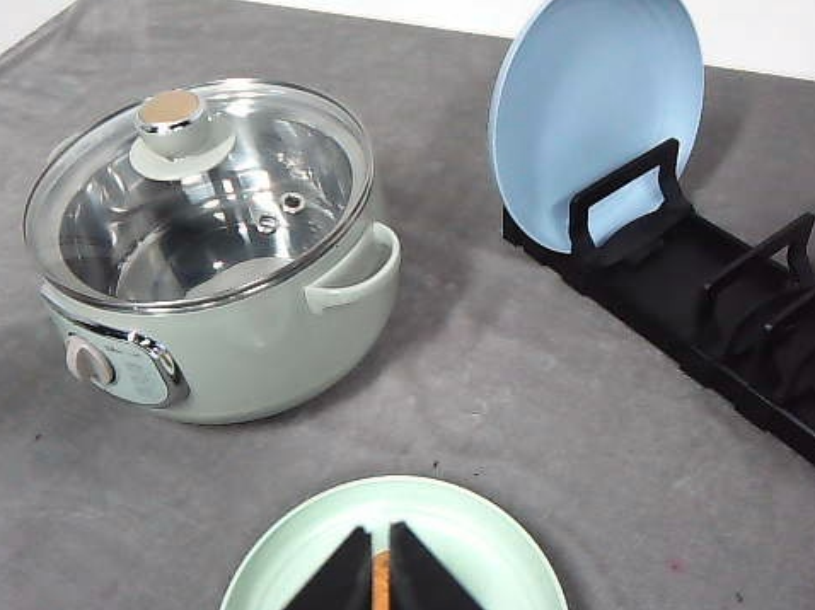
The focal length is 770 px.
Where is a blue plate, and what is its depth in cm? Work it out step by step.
Location: (599, 82)
Endpoints: (494, 171), (693, 30)
Size in pixels = sqrt((693 - 494)^2 + (171 - 30)^2) = 244 px
Actual size: about 18.7 cm
Depth = focal length * actual size / size in pixels = 770 * 18.7 / 244 = 59.0 cm
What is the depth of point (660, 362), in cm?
55.1
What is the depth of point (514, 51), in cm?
51.6
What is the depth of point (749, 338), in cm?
52.9
